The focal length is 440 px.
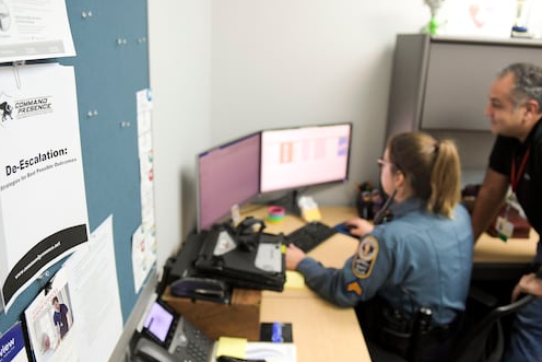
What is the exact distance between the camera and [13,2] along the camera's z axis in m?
0.57

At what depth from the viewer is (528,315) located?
6.24 feet

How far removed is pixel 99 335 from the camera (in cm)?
93

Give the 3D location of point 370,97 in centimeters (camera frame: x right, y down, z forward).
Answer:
(54, -45, 240)

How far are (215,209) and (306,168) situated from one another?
0.64 metres

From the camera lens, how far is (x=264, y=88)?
2357 millimetres

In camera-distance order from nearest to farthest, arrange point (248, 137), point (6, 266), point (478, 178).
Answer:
point (6, 266), point (248, 137), point (478, 178)

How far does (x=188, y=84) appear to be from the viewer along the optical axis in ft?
5.85

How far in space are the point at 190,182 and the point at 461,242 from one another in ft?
3.47

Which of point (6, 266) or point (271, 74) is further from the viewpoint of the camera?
point (271, 74)

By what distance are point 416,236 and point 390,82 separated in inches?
46.1

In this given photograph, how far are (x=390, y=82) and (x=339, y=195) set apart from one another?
27.2 inches

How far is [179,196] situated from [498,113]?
1.34 m

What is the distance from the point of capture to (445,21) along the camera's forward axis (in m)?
2.18

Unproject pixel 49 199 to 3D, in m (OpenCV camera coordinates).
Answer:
(-0.34, 0.03, 0.68)

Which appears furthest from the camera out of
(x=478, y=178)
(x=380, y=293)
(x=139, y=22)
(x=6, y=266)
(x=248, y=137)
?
(x=478, y=178)

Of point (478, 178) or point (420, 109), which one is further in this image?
point (478, 178)

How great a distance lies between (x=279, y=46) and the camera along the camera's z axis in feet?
7.53

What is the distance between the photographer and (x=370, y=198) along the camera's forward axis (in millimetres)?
2387

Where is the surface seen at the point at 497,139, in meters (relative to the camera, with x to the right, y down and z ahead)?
(1.04, -0.19, 2.01)

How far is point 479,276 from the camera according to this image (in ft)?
6.70

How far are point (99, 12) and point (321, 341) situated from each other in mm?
1109

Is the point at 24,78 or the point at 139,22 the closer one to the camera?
the point at 24,78
